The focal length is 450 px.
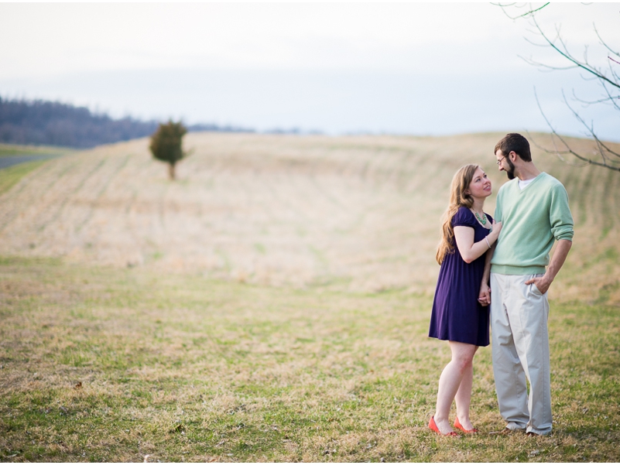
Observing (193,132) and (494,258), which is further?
(193,132)

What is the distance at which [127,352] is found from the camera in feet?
21.7

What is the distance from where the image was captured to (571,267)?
47.1 feet

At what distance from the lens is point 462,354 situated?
4083 mm

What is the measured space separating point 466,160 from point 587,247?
2526 cm

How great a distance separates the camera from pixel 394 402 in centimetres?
508

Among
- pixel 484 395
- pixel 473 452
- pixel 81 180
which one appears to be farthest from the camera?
pixel 81 180

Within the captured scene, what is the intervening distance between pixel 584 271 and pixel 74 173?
3589 cm

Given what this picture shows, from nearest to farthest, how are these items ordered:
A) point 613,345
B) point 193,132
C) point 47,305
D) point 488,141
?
point 613,345, point 47,305, point 488,141, point 193,132

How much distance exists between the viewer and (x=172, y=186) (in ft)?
108

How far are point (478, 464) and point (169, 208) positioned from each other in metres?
25.0

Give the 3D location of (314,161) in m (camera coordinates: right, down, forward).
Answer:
(0.44, -6.75, 43.00)

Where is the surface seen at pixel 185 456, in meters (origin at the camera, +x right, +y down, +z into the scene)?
(-1.07, 1.92, 3.88)

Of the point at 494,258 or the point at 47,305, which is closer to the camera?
the point at 494,258

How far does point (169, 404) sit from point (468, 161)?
40.3m

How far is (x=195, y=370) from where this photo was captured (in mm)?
5972

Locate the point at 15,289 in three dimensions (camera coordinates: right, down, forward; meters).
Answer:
(-6.55, 1.27, 10.08)

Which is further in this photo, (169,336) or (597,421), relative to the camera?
(169,336)

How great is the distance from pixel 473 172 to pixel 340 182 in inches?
1289

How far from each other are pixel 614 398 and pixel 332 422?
3268mm

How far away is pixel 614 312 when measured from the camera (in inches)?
374

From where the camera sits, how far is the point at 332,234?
21063mm

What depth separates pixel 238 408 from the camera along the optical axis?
4847 millimetres
